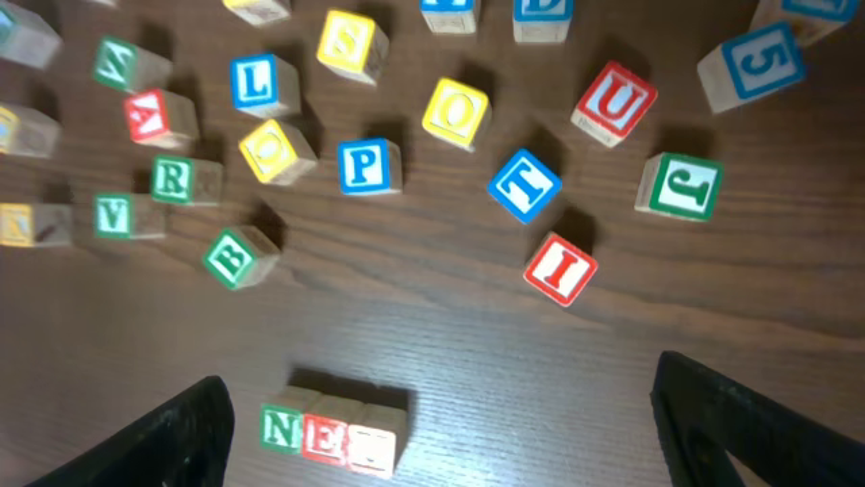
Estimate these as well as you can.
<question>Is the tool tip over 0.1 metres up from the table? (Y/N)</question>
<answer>Y.</answer>
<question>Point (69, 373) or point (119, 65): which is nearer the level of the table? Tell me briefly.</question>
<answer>It's point (69, 373).</answer>
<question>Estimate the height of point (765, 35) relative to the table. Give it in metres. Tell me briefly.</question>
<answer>It's 0.030 metres up.</answer>
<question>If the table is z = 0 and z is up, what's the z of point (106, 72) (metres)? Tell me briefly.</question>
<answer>It's 0.029 metres up.</answer>
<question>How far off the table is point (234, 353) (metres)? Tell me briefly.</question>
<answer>Its height is 0.000 metres.</answer>
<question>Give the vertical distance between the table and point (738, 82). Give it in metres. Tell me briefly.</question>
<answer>Its height is 0.030 metres.</answer>
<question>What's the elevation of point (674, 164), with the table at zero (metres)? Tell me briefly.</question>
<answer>It's 0.030 metres up.</answer>
